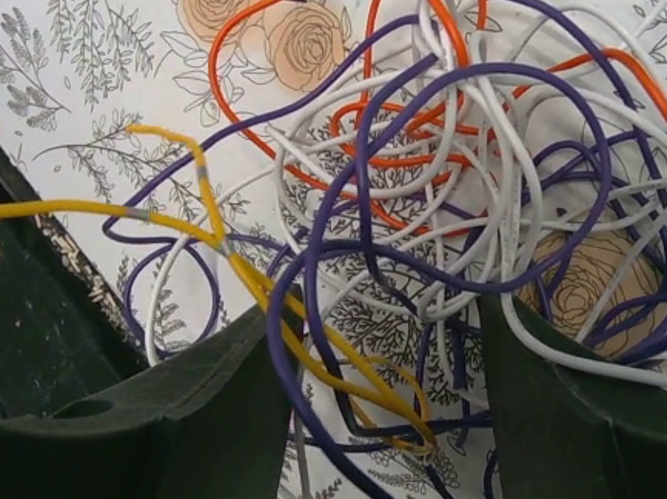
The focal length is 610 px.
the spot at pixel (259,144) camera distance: 7.5 inches
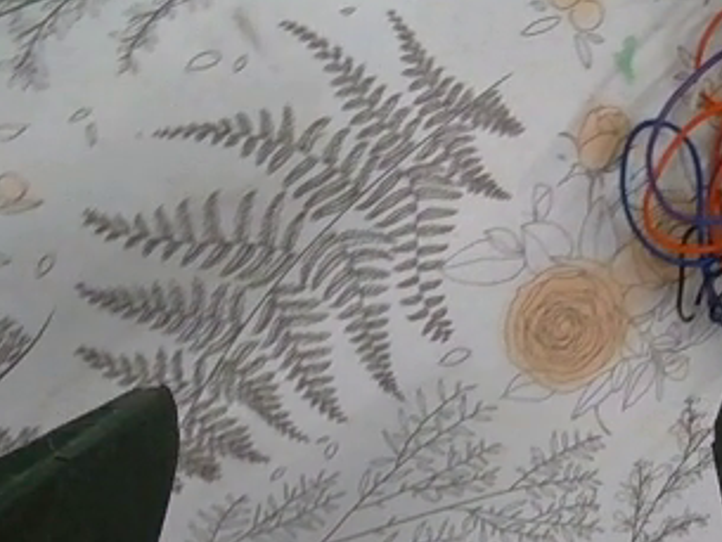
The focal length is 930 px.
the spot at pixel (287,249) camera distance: 10.3 inches
